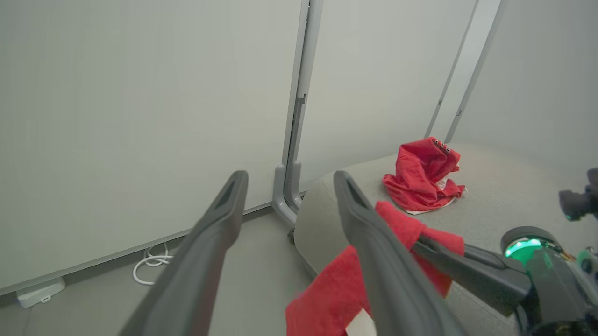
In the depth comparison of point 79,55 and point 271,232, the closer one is point 79,55.
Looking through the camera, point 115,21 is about 41.4 cm away.
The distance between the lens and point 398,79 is 102.3 cm.
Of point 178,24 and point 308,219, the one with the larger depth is point 308,219.
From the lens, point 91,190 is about 50.7 cm away.
